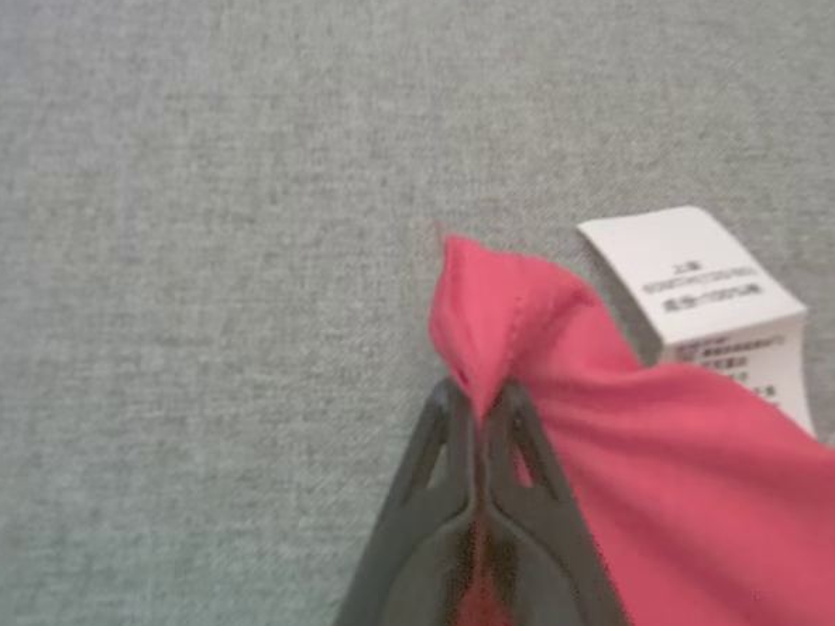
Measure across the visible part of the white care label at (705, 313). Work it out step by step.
True size ≈ 5.1 cm
Endpoints: (606, 217), (810, 414)
Apparent size = √((810 - 606)² + (414 - 217)²) = 284 px
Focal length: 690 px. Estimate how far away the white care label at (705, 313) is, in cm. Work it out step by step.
Distance = focal length · true size / apparent size = 690 · 5.1 / 284 = 12.4 cm
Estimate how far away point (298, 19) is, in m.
0.148
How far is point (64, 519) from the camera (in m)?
0.096
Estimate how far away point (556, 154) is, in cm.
13.8
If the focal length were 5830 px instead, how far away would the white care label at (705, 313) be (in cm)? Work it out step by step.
Distance = focal length · true size / apparent size = 5830 · 5.1 / 284 = 104.7 cm
